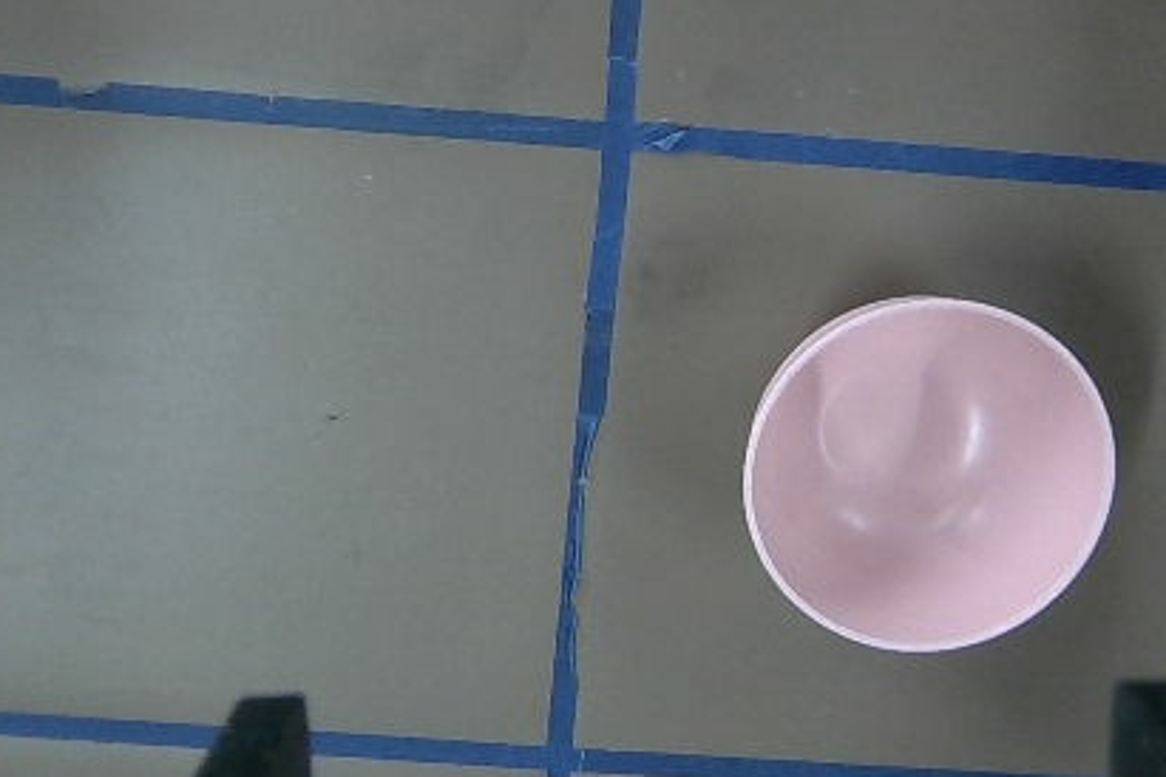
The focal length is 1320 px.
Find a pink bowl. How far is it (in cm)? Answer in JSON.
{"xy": [929, 466], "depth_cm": 47.1}
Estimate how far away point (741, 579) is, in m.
0.48
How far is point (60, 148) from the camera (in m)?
0.45
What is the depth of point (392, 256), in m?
0.46
